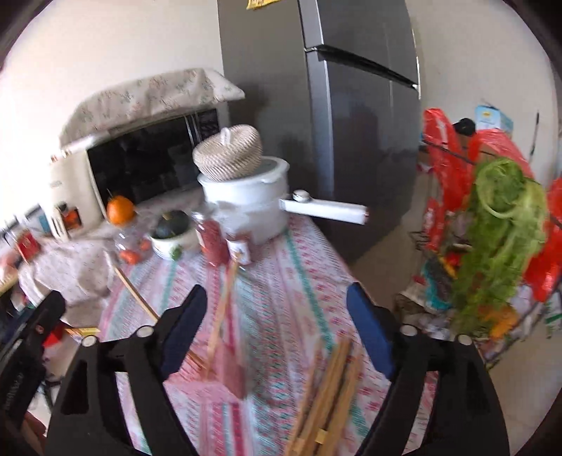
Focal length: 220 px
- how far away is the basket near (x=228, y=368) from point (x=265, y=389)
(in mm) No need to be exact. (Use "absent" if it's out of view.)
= 77
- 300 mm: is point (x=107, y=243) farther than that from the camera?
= Yep
